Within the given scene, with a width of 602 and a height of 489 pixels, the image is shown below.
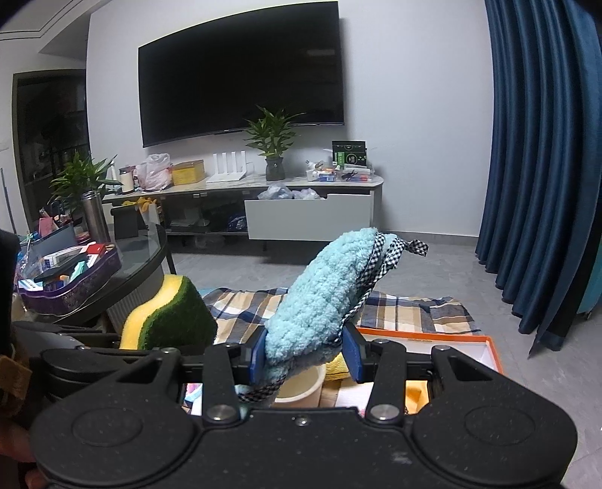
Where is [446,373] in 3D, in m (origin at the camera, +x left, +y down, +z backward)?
(-0.043, 0.033, -0.073)

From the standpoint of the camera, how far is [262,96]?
1418mm

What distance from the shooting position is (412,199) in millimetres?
1618

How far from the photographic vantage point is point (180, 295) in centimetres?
20.2

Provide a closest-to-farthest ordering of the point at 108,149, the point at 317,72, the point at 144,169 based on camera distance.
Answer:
the point at 317,72, the point at 144,169, the point at 108,149

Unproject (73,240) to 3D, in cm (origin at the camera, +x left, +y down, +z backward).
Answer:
(70.8, -7.1, -65.1)

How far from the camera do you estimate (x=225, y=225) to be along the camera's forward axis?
157.7cm

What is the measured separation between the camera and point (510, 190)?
3.635ft

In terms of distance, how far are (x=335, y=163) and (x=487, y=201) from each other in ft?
3.04

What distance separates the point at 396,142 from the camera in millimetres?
1472

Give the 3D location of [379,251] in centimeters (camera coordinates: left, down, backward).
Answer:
(-4.3, -0.7, -15.3)

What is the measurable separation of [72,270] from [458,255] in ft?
6.04

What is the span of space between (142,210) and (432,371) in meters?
1.74

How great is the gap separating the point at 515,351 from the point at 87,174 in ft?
5.66

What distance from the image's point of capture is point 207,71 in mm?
1372

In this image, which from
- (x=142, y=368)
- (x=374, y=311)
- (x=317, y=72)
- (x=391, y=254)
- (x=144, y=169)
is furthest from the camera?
(x=144, y=169)

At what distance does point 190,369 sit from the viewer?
8.5cm

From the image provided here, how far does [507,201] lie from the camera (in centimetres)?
113.7

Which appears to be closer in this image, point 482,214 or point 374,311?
point 374,311

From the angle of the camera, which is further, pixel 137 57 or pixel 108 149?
pixel 108 149

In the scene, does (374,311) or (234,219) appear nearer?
(374,311)

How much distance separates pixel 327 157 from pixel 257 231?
2.092 feet

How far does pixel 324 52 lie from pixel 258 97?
471 millimetres
